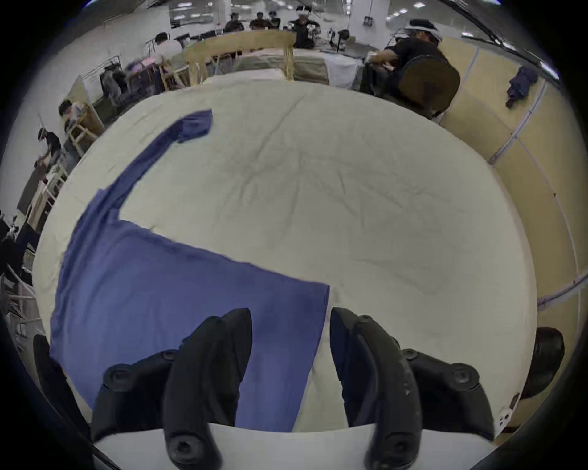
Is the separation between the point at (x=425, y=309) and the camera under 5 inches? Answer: No.
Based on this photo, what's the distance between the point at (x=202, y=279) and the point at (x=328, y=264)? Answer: 5 inches.
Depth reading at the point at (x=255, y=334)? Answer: 6 inches.
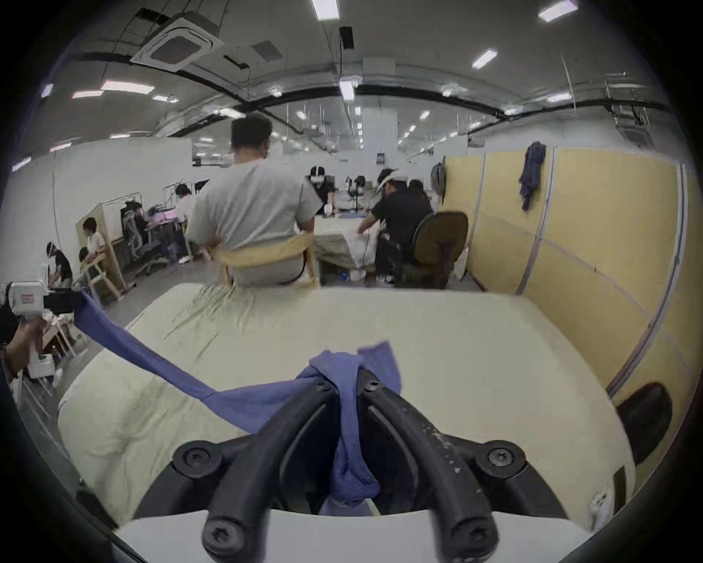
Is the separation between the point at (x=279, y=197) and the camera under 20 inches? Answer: No.
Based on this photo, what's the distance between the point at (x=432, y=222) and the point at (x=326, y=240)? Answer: 39 inches.
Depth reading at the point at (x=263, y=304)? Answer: 32 inches.
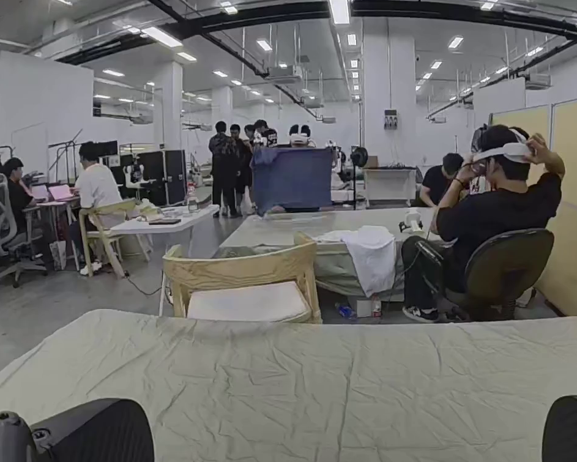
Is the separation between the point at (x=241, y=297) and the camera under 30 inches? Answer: No.
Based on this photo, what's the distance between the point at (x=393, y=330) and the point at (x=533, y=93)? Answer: 402 inches.
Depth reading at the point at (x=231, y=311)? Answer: 50 inches.
